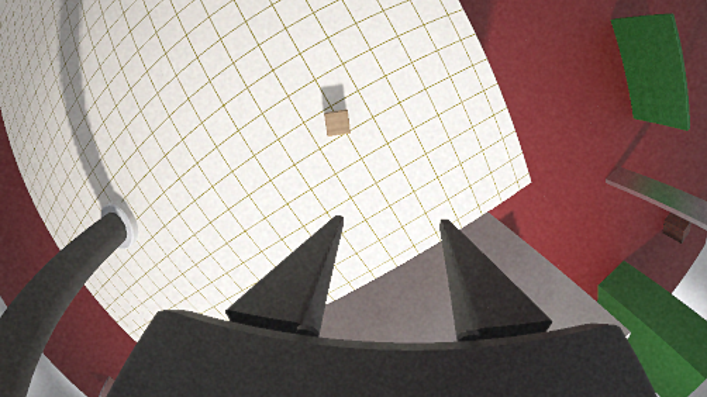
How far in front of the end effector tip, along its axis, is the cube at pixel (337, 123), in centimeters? 25.0cm
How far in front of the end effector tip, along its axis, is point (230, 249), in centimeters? 21.1cm
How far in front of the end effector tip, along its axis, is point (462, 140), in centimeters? 31.7cm
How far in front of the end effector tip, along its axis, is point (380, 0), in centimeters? 31.8cm
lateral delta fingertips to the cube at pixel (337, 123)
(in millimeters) left by 75mm
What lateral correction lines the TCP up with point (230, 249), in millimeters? left by 271mm
